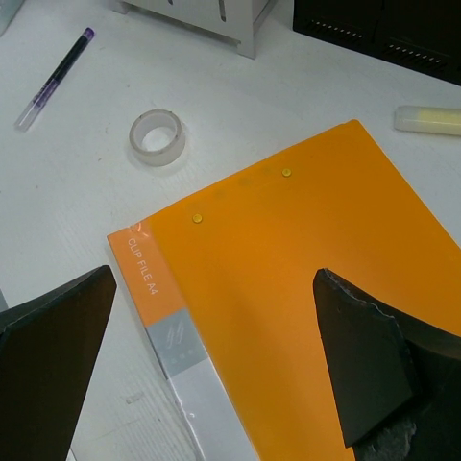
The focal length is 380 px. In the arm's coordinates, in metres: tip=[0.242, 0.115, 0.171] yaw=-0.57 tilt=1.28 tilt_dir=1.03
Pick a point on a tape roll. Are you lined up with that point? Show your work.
Tape roll: at (155, 119)
Going straight down, the gripper lands at: (235, 332)
Gap right in the image ~ -0.078 m
Gap up in the image ~ 0.199 m
Image right, in the arm's axes = (cos(yaw), sin(yaw)) = (cos(-0.57), sin(-0.57)) = (0.842, -0.540)
Image up, in the arm's axes = (-sin(yaw), cos(yaw)) = (0.540, 0.842)
Move = gap right * image right + gap up * image up = -0.078 * (0.842, -0.540) + 0.199 * (0.540, 0.842) = (0.042, 0.210) m
New position = tip + move = (0.242, 0.115) + (0.042, 0.210) = (0.284, 0.325) m
Distance to move = sqrt(0.042**2 + 0.210**2) = 0.214 m
Lined up (within 0.02 m)? 0.214 >= 0.02, so no
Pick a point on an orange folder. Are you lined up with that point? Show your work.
Orange folder: at (327, 202)
Going straight down, the gripper lands at: (235, 332)
Gap right in the image ~ 0.078 m
Gap up in the image ~ 0.107 m
Image right, in the arm's axes = (cos(yaw), sin(yaw)) = (cos(-0.57), sin(-0.57)) = (0.842, -0.540)
Image up, in the arm's axes = (-sin(yaw), cos(yaw)) = (0.540, 0.842)
Move = gap right * image right + gap up * image up = 0.078 * (0.842, -0.540) + 0.107 * (0.540, 0.842) = (0.123, 0.048) m
New position = tip + move = (0.242, 0.115) + (0.123, 0.048) = (0.365, 0.163) m
Distance to move = sqrt(0.123**2 + 0.048**2) = 0.132 m
Lined up (within 0.02 m)? 0.132 >= 0.02, so no
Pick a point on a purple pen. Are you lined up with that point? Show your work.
Purple pen: at (37, 103)
Going straight down, the gripper lands at: (235, 332)
Gap right in the image ~ -0.208 m
Gap up in the image ~ 0.236 m
Image right, in the arm's axes = (cos(yaw), sin(yaw)) = (cos(-0.57), sin(-0.57)) = (0.842, -0.540)
Image up, in the arm's axes = (-sin(yaw), cos(yaw)) = (0.540, 0.842)
Move = gap right * image right + gap up * image up = -0.208 * (0.842, -0.540) + 0.236 * (0.540, 0.842) = (-0.048, 0.311) m
New position = tip + move = (0.242, 0.115) + (-0.048, 0.311) = (0.194, 0.426) m
Distance to move = sqrt((-0.048)**2 + 0.311**2) = 0.315 m
Lined up (within 0.02 m)? 0.315 >= 0.02, so no
